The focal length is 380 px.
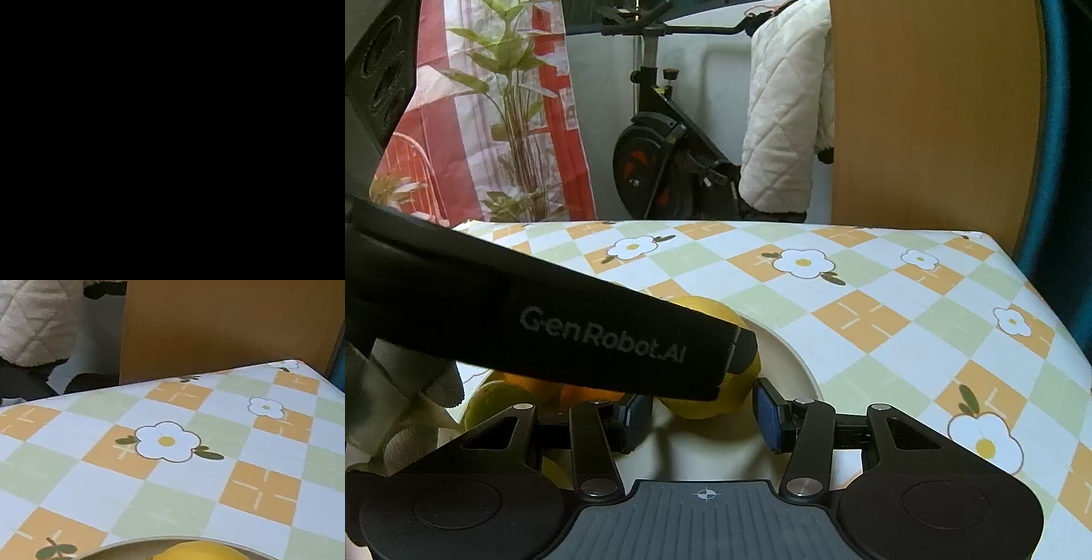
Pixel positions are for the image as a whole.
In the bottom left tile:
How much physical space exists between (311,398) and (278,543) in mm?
227

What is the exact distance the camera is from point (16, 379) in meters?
0.90

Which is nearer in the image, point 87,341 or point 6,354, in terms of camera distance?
point 6,354

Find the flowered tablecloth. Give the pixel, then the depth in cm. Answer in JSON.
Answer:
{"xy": [165, 472], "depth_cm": 28.3}

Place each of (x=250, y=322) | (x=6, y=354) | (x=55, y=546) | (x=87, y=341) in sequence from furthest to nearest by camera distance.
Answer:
(x=87, y=341) → (x=6, y=354) → (x=250, y=322) → (x=55, y=546)

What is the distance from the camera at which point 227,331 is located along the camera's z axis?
1.699ft

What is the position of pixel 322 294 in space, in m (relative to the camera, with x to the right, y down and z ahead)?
(0.200, -0.179, 0.474)

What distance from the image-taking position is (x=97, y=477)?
0.27 m

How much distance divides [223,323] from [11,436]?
0.33 metres

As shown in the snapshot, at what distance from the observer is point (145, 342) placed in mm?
536

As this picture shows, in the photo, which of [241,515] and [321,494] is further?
[321,494]

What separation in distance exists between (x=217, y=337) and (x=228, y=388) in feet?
0.47

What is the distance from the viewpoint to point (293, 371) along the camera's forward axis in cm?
47.8

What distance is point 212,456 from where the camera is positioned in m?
0.30

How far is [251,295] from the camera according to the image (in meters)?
0.48

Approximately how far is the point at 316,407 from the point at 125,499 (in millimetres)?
247

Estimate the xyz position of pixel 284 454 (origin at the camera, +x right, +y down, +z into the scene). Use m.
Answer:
(0.096, 0.029, 0.316)

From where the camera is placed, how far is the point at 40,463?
27.9 centimetres
